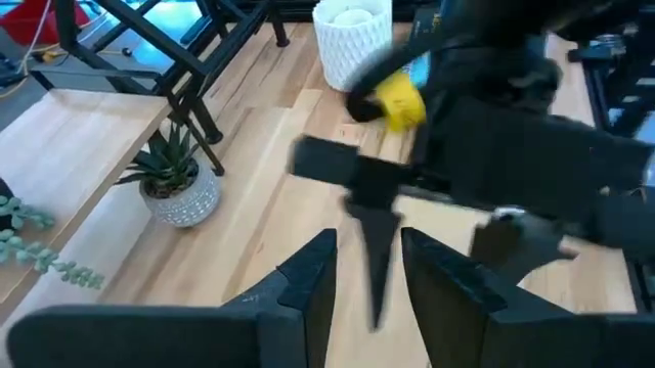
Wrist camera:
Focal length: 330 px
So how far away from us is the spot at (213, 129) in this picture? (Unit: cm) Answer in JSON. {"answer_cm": 55.2}
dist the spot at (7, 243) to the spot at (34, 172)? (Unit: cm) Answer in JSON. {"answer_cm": 9.7}
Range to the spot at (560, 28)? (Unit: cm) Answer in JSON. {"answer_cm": 12.6}
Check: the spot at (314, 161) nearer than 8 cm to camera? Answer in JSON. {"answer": false}
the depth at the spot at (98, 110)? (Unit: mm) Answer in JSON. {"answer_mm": 385}
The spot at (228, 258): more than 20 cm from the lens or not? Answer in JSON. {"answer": true}
